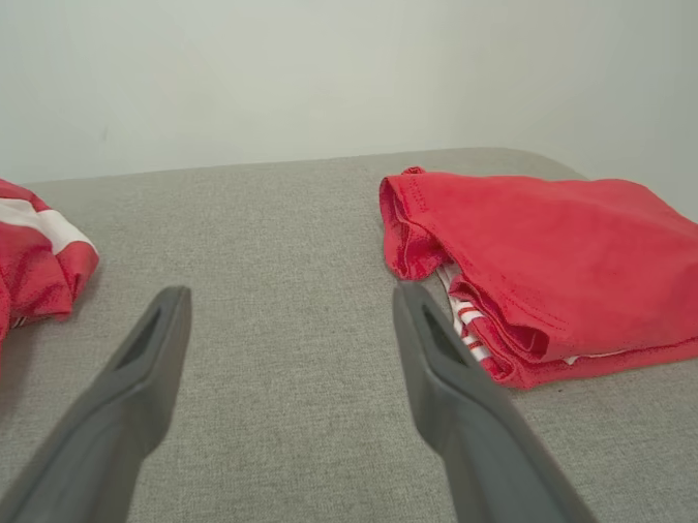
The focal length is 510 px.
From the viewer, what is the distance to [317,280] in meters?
0.30

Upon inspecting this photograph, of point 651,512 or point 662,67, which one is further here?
point 662,67

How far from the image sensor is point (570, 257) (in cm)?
28.1

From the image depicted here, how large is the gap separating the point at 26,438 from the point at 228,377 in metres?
0.09

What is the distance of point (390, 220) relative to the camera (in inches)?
13.57

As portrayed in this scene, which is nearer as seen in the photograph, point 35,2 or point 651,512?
point 651,512

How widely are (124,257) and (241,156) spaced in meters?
0.36

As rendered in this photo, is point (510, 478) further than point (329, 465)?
No

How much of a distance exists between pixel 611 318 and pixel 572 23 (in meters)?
0.54

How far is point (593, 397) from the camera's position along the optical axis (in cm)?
24.1

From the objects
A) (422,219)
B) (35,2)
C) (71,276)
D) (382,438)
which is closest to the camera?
(382,438)

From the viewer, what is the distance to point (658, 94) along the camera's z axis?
0.72m

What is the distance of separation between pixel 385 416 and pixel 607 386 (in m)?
0.11

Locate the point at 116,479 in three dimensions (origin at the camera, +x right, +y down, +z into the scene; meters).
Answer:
(-0.034, 0.032, 0.070)

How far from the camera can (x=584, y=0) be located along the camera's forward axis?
64.1 centimetres

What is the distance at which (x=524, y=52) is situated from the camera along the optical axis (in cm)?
65.8

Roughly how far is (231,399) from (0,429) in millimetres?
103

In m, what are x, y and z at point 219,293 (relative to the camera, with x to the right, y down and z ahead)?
(-0.076, 0.018, 0.291)

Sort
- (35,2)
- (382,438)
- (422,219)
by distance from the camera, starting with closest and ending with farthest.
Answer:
1. (382,438)
2. (422,219)
3. (35,2)

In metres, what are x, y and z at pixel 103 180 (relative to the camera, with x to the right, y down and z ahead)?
(-0.223, -0.075, 0.447)

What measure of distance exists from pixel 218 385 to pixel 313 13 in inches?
19.43

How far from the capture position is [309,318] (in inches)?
10.85

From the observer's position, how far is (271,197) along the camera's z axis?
404 millimetres
